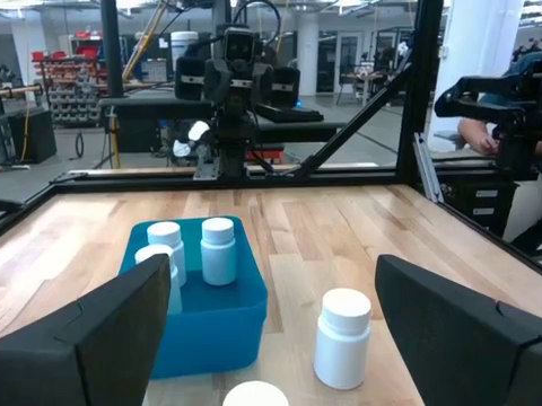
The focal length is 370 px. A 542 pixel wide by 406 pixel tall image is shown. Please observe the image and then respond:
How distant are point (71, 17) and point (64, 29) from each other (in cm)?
16.5

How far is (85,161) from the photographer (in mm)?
3484

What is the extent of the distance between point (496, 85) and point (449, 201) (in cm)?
28.1

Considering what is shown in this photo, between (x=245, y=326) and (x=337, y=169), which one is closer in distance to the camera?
(x=245, y=326)

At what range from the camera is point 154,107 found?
1030mm

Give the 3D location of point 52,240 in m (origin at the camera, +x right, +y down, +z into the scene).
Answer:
(-0.328, 0.057, 0.520)

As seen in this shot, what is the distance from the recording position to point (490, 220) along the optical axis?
2.746 feet

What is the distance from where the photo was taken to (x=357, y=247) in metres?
0.529

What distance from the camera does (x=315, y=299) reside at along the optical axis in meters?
0.415

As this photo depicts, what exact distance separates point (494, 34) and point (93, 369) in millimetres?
4168

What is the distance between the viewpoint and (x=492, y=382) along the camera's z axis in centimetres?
6.7

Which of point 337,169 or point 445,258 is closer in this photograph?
point 445,258

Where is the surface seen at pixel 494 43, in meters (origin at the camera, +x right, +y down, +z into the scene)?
(1.977, -1.425, 3.418)

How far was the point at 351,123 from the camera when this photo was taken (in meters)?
0.751

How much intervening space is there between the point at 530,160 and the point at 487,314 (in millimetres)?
899

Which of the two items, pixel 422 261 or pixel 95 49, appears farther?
pixel 95 49

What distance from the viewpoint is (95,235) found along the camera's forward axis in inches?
21.39

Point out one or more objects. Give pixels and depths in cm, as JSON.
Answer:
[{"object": "basket", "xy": [204, 321], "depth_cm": 28.3}]
